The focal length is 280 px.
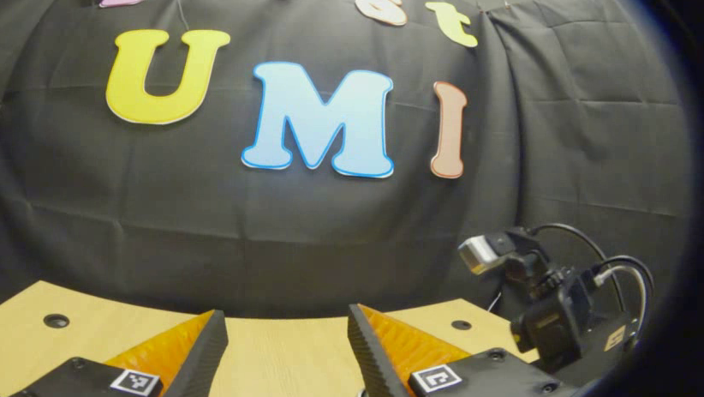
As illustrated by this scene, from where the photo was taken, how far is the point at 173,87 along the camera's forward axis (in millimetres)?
582

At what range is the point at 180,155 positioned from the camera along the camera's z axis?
0.599m

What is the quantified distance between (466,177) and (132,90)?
112.8 cm

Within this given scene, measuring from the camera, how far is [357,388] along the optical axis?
36.4 centimetres

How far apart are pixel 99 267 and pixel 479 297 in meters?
1.374

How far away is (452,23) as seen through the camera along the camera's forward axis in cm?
94.3

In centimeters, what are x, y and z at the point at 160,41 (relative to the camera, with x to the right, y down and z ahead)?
(-54.3, -55.0, 54.4)

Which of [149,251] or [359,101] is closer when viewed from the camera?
[149,251]

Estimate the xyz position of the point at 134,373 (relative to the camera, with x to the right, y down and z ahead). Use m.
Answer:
(-0.068, 0.073, 0.053)

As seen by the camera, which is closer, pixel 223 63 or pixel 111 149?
pixel 111 149

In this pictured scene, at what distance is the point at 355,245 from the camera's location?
2.557ft

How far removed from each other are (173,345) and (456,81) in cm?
113.1

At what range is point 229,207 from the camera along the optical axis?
25.65 inches

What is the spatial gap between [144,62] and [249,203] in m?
0.592

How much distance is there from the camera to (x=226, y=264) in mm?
650

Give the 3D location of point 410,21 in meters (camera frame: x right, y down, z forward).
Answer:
(0.286, -0.774, 0.856)

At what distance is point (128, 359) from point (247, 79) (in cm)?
77.4

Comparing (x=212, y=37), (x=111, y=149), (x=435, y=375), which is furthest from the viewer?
(x=212, y=37)

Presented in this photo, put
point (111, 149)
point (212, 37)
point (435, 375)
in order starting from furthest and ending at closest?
point (212, 37) > point (111, 149) > point (435, 375)

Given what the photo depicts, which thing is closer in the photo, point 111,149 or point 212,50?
point 111,149

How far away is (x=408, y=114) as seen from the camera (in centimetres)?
83.1

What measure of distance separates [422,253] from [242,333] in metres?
0.606

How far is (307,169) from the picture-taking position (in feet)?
2.371
